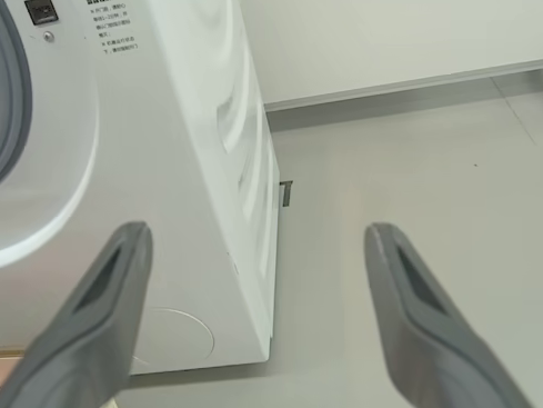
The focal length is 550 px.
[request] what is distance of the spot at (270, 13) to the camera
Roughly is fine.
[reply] around 1.07 meters
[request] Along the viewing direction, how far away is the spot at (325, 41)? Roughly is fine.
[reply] around 1.10 meters
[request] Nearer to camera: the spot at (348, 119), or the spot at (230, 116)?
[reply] the spot at (230, 116)
